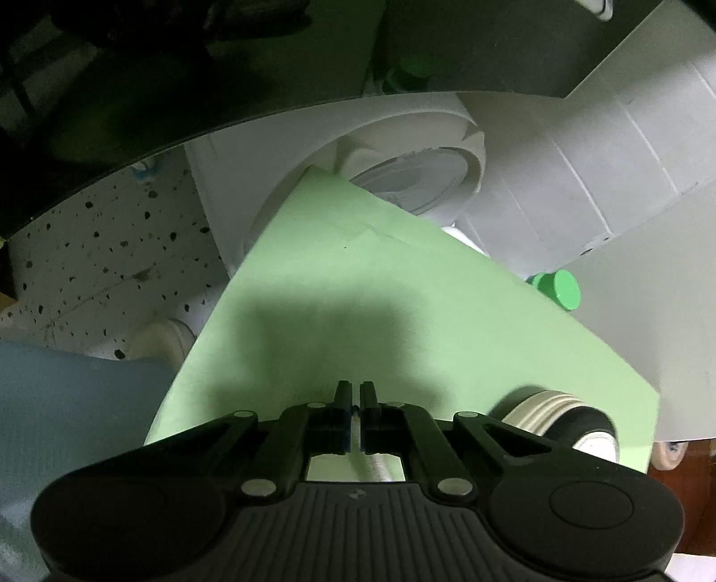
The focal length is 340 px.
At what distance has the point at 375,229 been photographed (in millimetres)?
222

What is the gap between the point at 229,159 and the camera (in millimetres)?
296

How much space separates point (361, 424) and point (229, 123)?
0.455 ft

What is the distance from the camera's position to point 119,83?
0.075 metres

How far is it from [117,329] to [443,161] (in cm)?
53.2

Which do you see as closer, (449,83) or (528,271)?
(449,83)

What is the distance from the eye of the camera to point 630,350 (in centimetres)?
29.7

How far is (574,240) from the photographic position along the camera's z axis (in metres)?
0.333

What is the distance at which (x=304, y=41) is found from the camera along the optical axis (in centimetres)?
10.2

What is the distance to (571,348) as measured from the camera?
0.236 meters

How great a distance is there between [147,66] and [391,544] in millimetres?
143

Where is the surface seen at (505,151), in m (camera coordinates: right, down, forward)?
(0.187, -0.180, 0.369)

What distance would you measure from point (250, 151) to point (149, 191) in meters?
0.385

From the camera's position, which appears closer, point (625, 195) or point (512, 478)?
point (512, 478)

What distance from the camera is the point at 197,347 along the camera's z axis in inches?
6.73

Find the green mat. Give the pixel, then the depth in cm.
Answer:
(403, 291), 21.2 cm

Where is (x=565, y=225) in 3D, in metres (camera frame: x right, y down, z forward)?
(0.248, -0.083, 0.338)

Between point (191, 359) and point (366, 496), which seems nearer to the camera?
point (366, 496)
